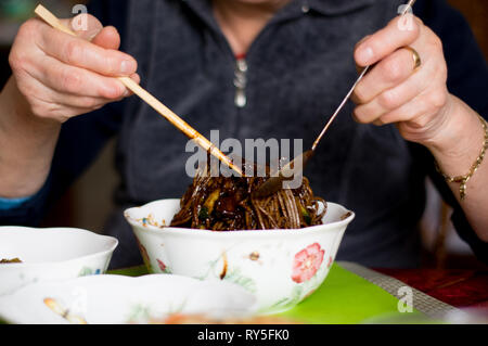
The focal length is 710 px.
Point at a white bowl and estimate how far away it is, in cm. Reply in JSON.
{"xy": [242, 254], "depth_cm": 47.3}
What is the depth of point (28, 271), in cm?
45.6
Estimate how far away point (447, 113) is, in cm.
59.2
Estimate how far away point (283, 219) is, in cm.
52.3
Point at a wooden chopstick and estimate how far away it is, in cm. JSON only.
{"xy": [149, 98], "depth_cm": 52.6}
